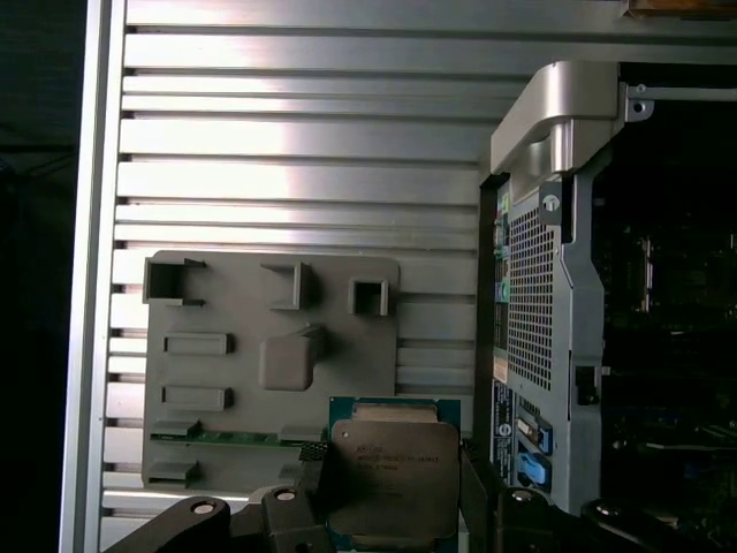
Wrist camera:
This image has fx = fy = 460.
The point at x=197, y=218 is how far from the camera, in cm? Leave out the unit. 41.1
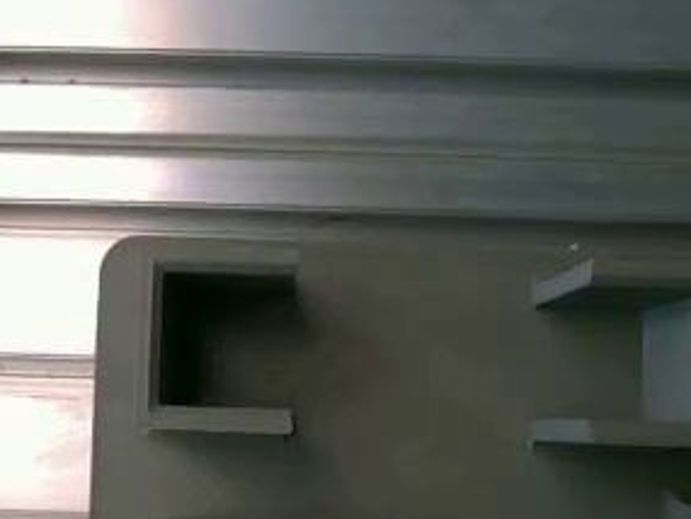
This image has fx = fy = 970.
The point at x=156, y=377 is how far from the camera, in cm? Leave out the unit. 19.7
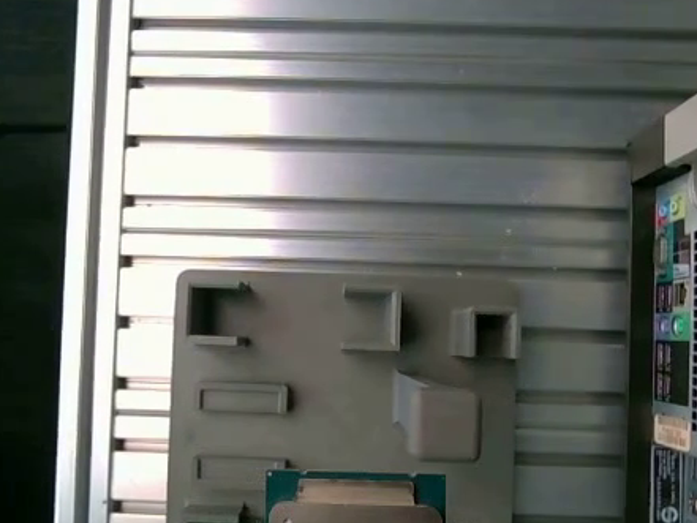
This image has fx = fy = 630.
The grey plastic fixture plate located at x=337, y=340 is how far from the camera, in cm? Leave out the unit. 39.6
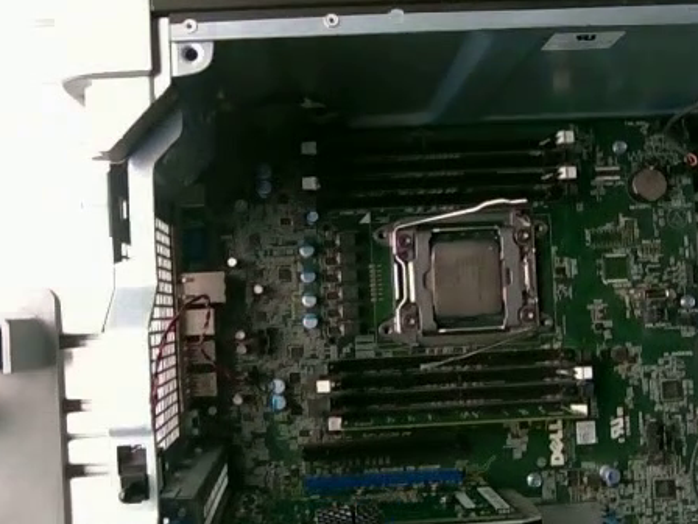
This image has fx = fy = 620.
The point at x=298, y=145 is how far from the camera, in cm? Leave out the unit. 36.2
